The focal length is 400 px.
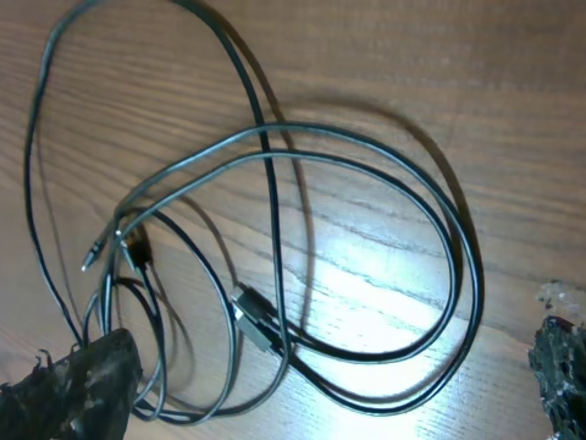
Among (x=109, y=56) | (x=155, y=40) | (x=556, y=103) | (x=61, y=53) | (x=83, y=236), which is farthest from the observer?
(x=83, y=236)

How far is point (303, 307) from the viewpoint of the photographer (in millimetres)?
250

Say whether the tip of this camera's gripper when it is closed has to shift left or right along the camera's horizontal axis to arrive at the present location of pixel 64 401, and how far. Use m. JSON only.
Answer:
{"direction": "left", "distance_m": 0.049}

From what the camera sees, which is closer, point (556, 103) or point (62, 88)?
point (556, 103)

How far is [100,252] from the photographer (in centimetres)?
33.1

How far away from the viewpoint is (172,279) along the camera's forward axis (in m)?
0.299

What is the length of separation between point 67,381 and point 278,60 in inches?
7.29

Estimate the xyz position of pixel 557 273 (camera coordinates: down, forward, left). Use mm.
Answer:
(25, 175, -124)

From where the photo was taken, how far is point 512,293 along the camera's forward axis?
0.187m

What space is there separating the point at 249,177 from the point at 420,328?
0.132 meters

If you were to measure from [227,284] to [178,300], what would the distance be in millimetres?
51

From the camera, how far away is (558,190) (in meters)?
0.167

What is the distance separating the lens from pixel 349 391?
0.249 meters

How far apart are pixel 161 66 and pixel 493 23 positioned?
7.54 inches

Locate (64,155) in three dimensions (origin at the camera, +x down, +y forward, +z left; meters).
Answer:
(-0.050, 0.321, 0.177)

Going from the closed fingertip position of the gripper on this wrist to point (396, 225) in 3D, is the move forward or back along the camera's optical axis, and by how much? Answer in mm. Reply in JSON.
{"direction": "forward", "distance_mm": 113}

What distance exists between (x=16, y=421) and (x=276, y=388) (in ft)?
0.738

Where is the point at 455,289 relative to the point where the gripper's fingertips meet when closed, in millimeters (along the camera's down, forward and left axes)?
(1, 102, -76)

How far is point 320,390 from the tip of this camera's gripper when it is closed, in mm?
180

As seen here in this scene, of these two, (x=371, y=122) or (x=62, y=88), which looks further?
(x=62, y=88)

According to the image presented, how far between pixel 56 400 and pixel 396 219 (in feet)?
0.551

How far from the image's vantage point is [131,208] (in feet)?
0.982

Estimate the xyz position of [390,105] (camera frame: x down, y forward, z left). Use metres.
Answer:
(-0.057, 0.193, -0.049)

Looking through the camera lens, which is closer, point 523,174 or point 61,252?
point 523,174

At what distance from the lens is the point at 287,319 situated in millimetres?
258

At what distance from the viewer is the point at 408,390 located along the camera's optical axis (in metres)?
0.229

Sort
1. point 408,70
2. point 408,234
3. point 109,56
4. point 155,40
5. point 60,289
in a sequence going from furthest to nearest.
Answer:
point 60,289, point 109,56, point 155,40, point 408,234, point 408,70
